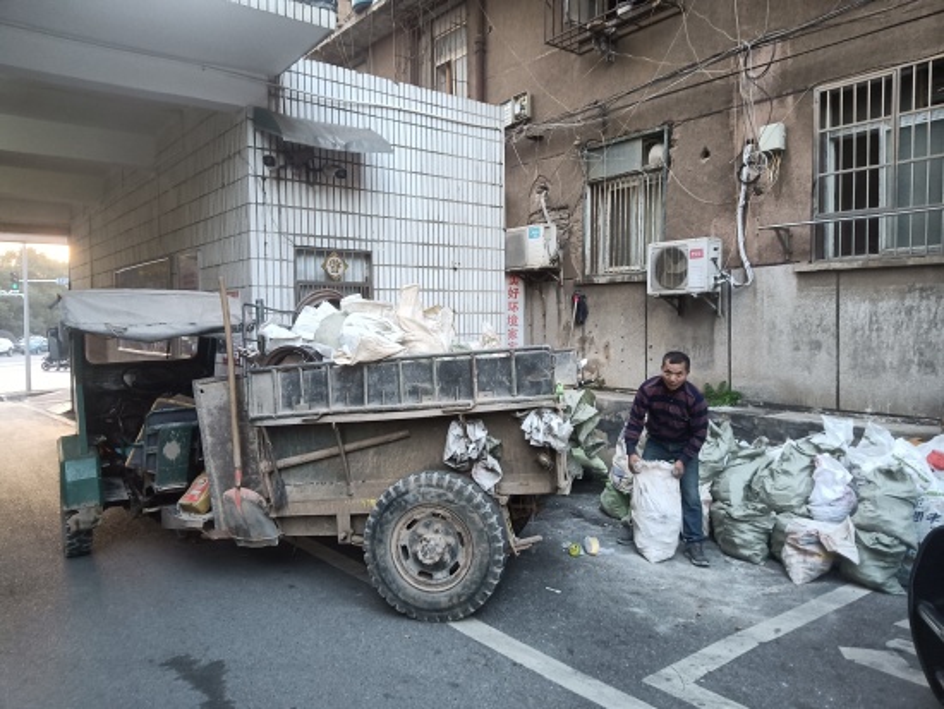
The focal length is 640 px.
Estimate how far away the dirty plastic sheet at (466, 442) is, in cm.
402.7
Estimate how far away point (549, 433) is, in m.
4.000
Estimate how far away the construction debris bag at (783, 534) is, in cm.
485.2
